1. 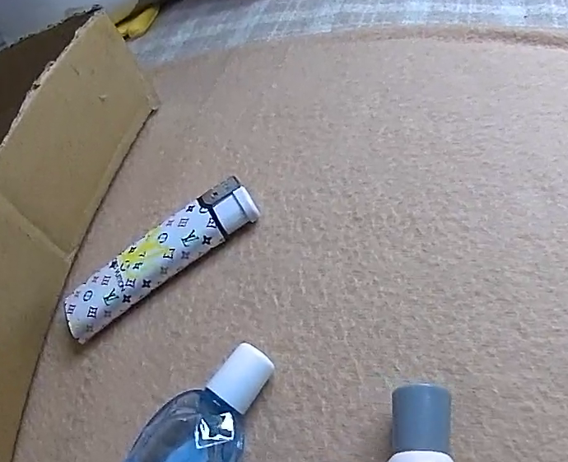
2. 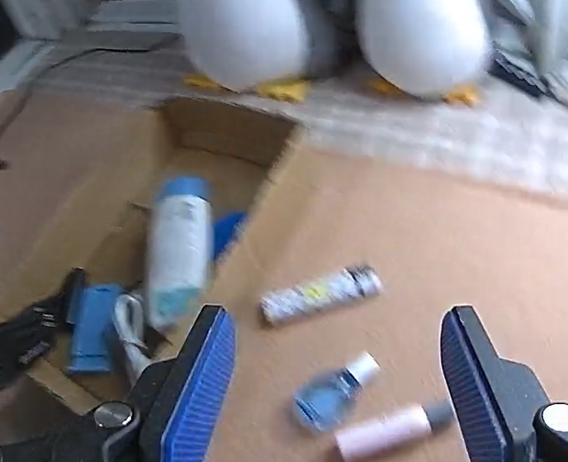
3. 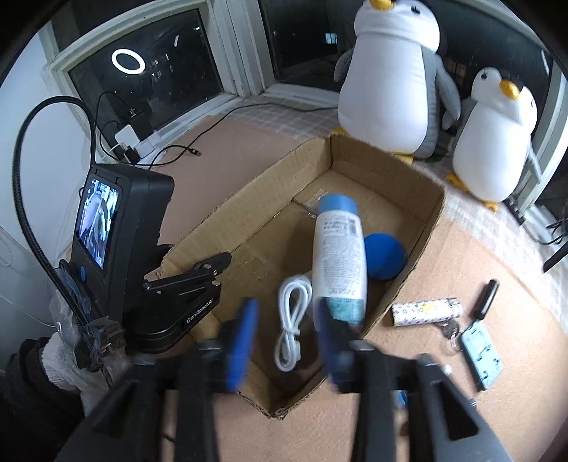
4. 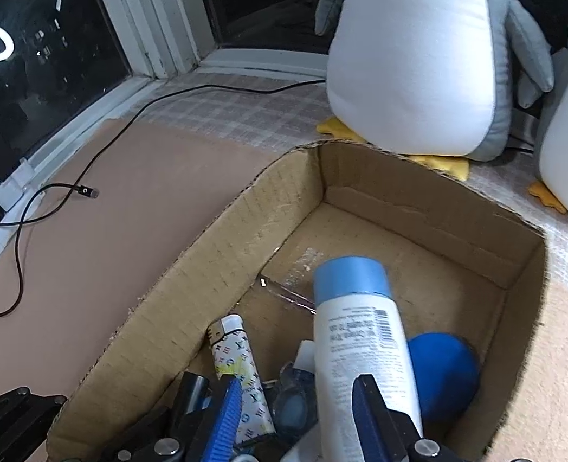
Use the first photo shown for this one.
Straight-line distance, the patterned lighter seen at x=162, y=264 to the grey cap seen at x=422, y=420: 11 cm.
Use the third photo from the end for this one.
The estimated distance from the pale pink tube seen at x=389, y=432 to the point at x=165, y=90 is 45 cm.
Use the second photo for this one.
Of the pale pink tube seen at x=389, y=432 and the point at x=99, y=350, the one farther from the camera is the point at x=99, y=350.
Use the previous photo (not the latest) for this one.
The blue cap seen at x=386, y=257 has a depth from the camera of 20 cm.
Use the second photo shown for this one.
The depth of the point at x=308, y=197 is 41 cm.
